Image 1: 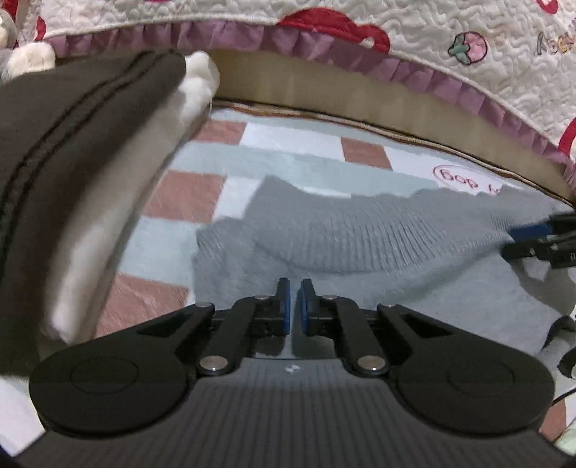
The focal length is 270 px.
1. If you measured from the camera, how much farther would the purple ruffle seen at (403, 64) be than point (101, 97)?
About 18.7 centimeters.
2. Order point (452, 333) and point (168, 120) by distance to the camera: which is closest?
Should be point (452, 333).
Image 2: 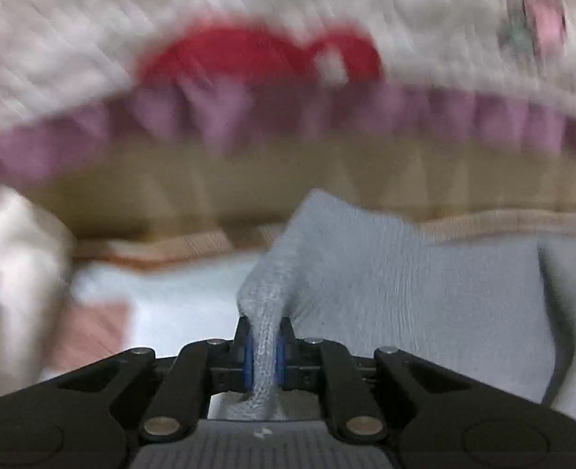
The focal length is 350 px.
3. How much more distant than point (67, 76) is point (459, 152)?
Point (459, 152) is farther by 8.9 centimeters.
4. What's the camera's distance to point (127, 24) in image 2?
Looks like 18.0 centimeters.
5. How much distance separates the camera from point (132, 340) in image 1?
6.3 centimeters, roughly.
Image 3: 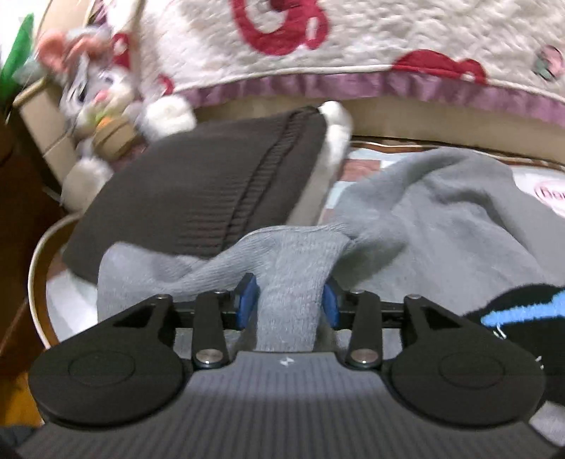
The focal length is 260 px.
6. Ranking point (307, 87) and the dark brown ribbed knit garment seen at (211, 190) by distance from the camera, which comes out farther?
I think point (307, 87).
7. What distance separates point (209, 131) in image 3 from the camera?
The camera is 32.9 centimeters from point (209, 131) in image 3.
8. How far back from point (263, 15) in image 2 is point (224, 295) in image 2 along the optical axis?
My estimate is 7.5 centimeters.
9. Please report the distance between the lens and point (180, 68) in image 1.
It's 24.3 centimeters away.
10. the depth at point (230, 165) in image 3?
Point (230, 165) in image 3 sits about 27.1 centimeters away.
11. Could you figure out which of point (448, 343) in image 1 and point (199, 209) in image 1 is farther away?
Point (199, 209) in image 1 is further away.
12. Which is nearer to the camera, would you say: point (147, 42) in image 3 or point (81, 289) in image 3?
It looks like point (81, 289) in image 3 is nearer.
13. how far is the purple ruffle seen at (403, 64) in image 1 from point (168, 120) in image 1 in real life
The distance is about 35.2 centimeters.
